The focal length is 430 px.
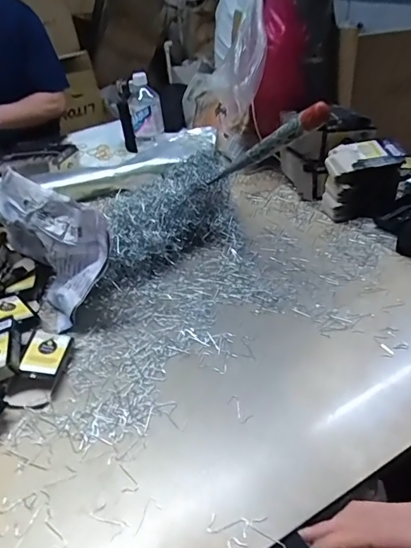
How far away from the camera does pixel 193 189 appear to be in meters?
0.70

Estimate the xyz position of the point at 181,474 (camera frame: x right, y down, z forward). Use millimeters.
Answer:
(-24, 199, 425)

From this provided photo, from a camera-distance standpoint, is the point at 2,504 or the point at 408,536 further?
the point at 2,504

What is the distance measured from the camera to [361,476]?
408 millimetres

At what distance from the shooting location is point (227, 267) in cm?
67.9

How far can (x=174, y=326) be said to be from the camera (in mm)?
585

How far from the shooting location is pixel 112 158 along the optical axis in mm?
1096

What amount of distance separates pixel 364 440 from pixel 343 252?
321 mm

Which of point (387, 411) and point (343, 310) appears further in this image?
point (343, 310)

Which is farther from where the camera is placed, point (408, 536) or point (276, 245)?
point (276, 245)

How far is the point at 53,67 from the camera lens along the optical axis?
122.6cm

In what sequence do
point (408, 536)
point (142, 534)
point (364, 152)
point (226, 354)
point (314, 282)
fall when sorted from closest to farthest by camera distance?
point (408, 536), point (142, 534), point (226, 354), point (314, 282), point (364, 152)

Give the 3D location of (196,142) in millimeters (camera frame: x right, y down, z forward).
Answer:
(-21, -297, 967)

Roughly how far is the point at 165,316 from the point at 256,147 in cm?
26.9

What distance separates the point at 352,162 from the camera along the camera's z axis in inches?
27.71

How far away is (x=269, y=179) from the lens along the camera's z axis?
0.91 m

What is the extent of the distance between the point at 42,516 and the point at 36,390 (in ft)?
0.50

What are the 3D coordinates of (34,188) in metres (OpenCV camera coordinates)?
(-0.239, -0.120, 0.600)

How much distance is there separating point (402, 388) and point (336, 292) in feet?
0.55

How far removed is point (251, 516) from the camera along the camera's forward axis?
1.274ft

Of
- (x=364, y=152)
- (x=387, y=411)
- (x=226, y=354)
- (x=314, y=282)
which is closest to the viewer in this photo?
(x=387, y=411)

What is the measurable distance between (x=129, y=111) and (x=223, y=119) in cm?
22.8

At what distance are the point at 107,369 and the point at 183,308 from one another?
0.14 meters
